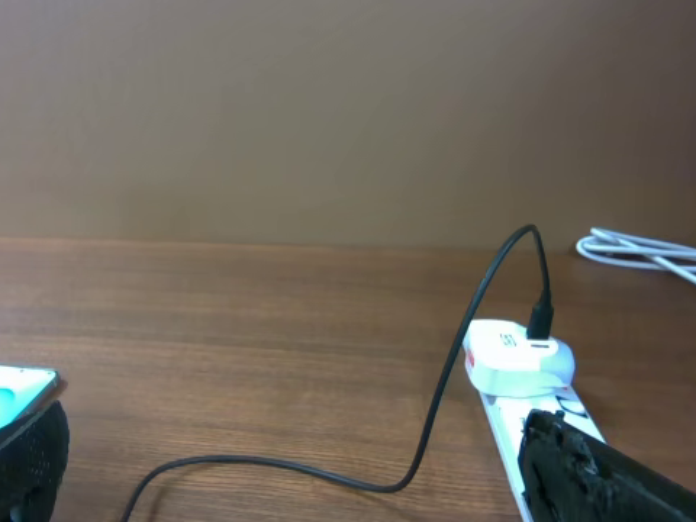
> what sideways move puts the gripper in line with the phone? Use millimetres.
left 229
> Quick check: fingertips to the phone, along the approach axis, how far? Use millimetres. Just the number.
220
